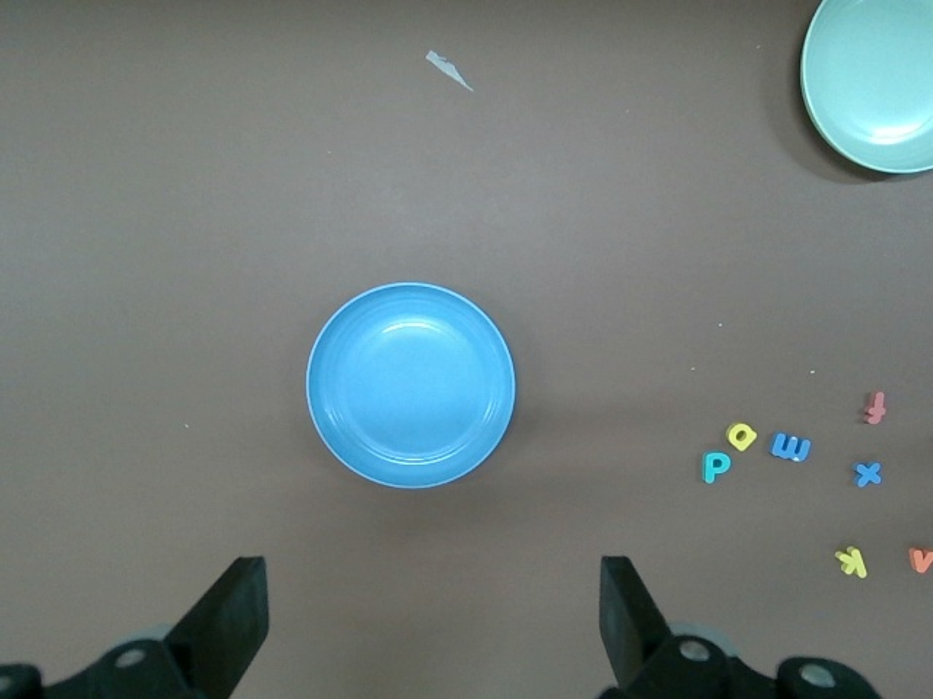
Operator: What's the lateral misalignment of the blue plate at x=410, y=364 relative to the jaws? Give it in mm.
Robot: Left by 49 mm
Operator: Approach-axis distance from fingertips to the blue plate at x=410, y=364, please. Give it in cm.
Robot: 39.0 cm
